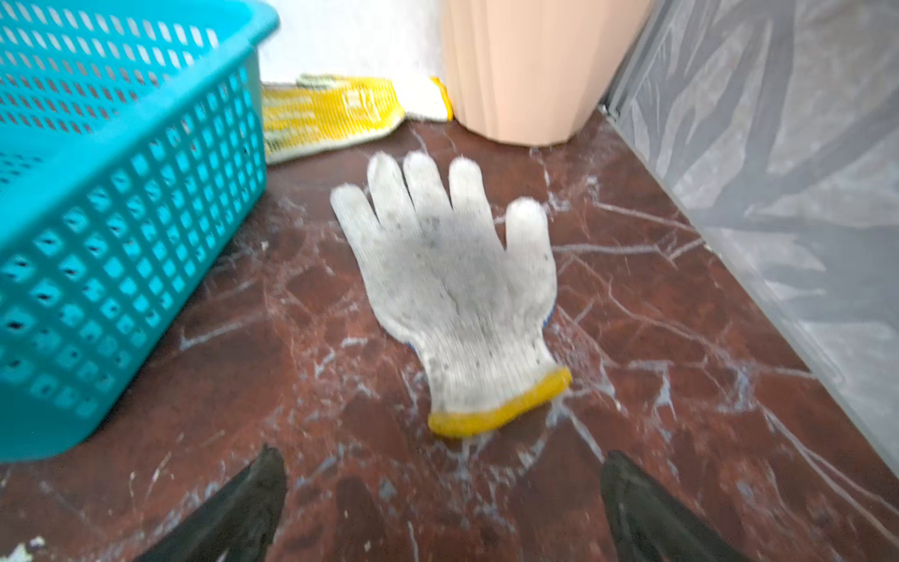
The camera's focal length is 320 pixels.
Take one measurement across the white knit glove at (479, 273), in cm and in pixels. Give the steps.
True size ≈ 13.3 cm
Edges: (375, 315), (551, 246)
Apparent size = √((551 − 375)² + (315 − 246)²) = 189 px
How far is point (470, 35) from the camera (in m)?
0.259
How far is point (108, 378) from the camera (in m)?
0.144
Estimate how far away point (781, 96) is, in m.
0.269
